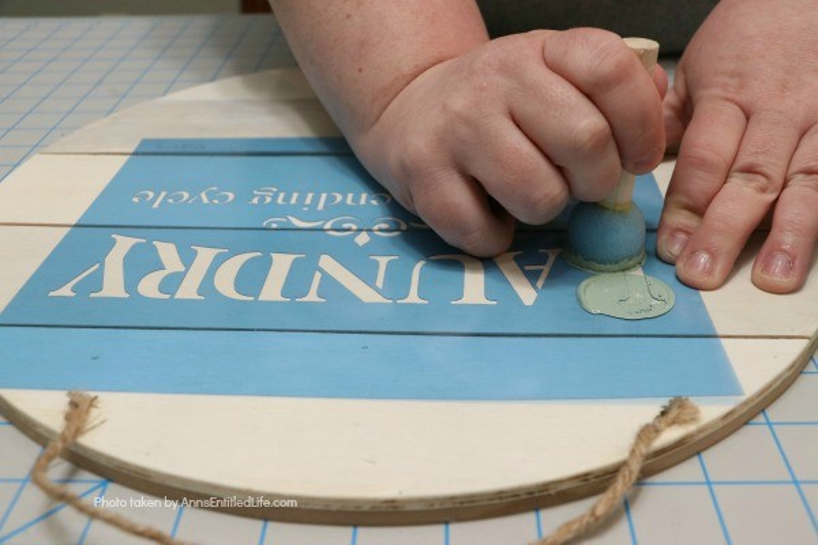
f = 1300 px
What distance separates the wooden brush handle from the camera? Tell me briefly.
Estimated at 52.1cm.
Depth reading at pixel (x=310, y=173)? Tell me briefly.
Roughly 62.5cm.
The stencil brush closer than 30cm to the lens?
no
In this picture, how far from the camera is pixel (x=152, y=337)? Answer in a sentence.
The depth is 50.0cm.
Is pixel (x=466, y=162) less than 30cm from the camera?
no
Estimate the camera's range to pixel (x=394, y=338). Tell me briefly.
49.8cm.
